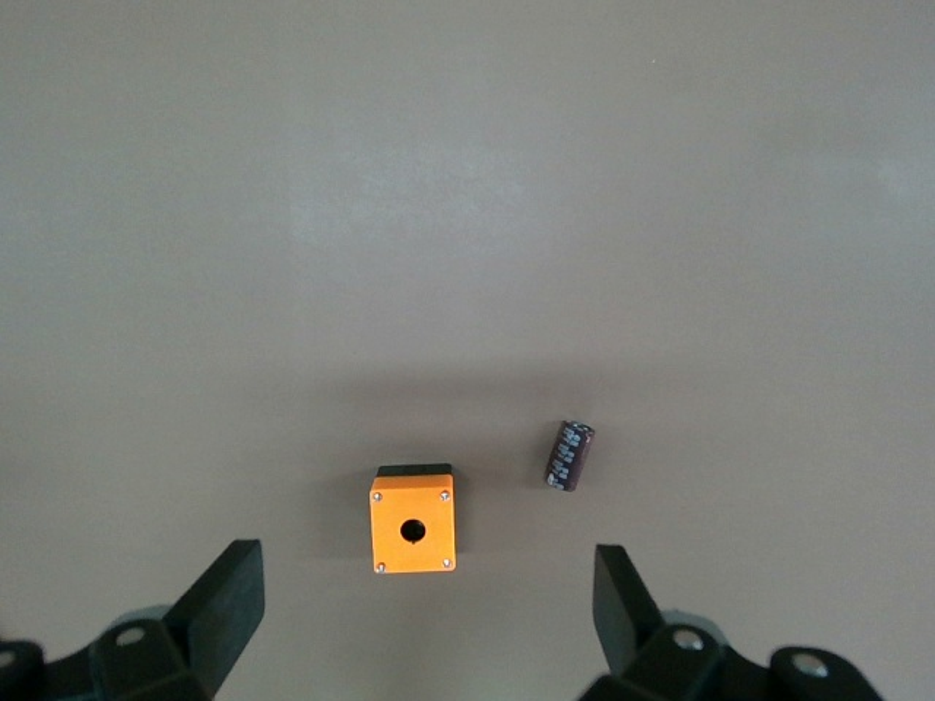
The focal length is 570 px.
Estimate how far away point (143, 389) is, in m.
0.526
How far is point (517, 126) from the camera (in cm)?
50.7
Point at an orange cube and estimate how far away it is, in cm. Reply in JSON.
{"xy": [414, 523], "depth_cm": 50.6}
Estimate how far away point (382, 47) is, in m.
0.493
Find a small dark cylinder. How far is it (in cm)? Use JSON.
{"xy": [570, 454], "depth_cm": 52.6}
